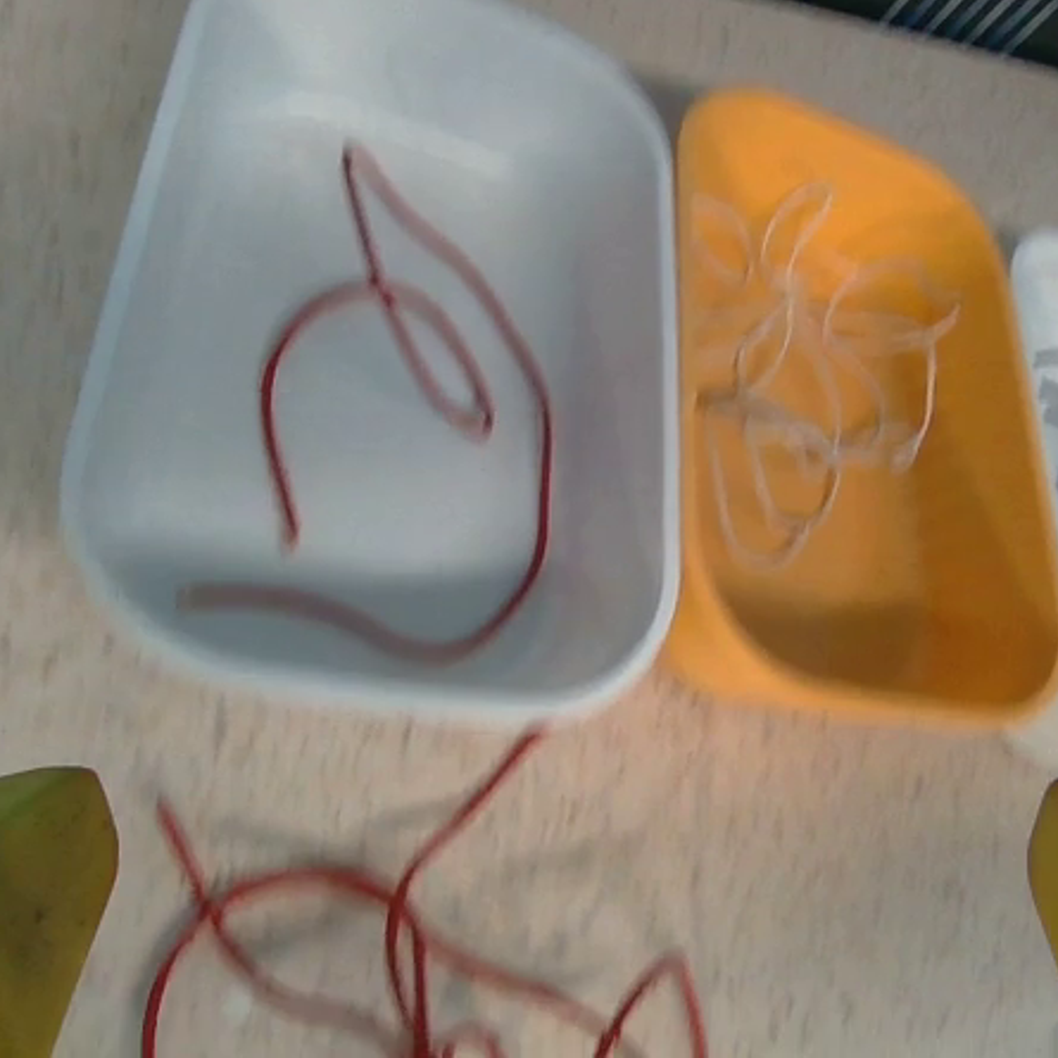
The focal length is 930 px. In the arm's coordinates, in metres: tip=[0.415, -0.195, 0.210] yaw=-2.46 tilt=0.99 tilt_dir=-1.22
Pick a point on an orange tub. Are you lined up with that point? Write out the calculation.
Orange tub: at (918, 607)
Going straight down, the gripper lands at: (259, 881)
Error right in the image ≈ 0.248 m
Error up in the image ≈ 0.110 m
Image right, in the arm's axes = (cos(yaw), sin(yaw)) = (cos(-2.46), sin(-2.46)) = (-0.777, -0.630)
Image up, in the arm's axes = (-sin(yaw), cos(yaw)) = (0.630, -0.777)
Move = error right × image right + error up × image up = 0.248 × (-0.777, -0.630) + 0.110 × (0.630, -0.777) = (-0.123, -0.242) m
Target = tip + move = (0.415, -0.195) + (-0.123, -0.242) = (0.292, -0.437) m
Length of the move = √((-0.123)² + (-0.242)²) = 0.271 m
Lined up (within 0.02 m)? 0.271 ≥ 0.02, so no
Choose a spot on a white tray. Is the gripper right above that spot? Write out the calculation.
White tray: at (521, 141)
Going straight down, the gripper lands at: (259, 881)
Error right in the image ≈ 0.057 m
Error up in the image ≈ 0.268 m
Image right, in the arm's axes = (cos(yaw), sin(yaw)) = (cos(-2.46), sin(-2.46)) = (-0.777, -0.630)
Image up, in the arm's axes = (-sin(yaw), cos(yaw)) = (0.630, -0.777)
Move = error right × image right + error up × image up = 0.057 × (-0.777, -0.630) + 0.268 × (0.630, -0.777) = (0.125, -0.244) m
Target = tip + move = (0.415, -0.195) + (0.125, -0.244) = (0.540, -0.439) m
Length of the move = √(0.125² + (-0.244)²) = 0.274 m
Lined up (within 0.02 m)? 0.274 ≥ 0.02, so no
